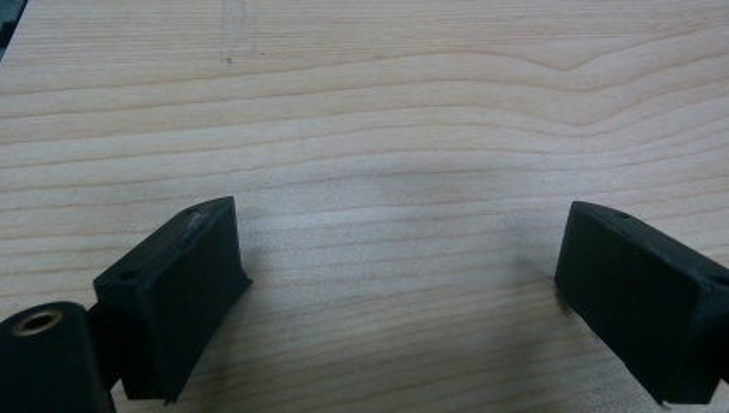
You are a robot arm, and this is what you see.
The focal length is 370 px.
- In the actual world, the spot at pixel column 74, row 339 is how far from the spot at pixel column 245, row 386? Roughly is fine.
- roughly 43 millimetres
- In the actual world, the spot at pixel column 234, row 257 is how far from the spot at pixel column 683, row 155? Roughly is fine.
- roughly 137 millimetres
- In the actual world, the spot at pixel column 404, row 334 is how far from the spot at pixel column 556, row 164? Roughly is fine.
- roughly 70 millimetres
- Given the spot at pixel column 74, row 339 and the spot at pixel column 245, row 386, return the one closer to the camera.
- the spot at pixel column 74, row 339
